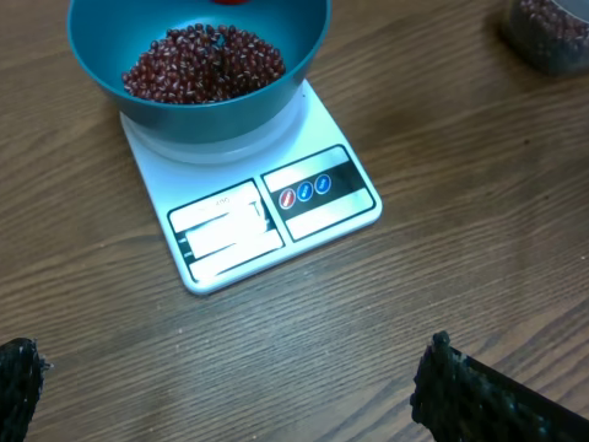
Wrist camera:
Estimate how far the blue bowl at (113, 26) sits to the left or right of the gripper tips. Report lengths in meters. Number only. Positive means left. -> 0.090
Should the jaws be shifted right to match up with the scale at (263, 194)? -> yep
tcp to the scale at (263, 194) along the approach axis, how far
Report lengths in meters. Number only. -> 0.196
how far is the blue bowl at (113, 26) in front of gripper along the direction its pointing
Report lengths in meters. Number only. -> 0.251
